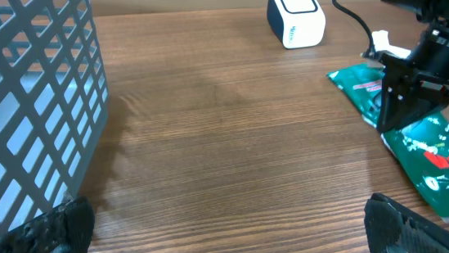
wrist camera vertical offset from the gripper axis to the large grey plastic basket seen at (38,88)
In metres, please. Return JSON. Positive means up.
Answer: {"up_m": 0.005}
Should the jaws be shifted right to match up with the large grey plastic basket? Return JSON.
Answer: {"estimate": false}
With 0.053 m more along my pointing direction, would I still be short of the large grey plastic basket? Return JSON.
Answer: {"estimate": true}
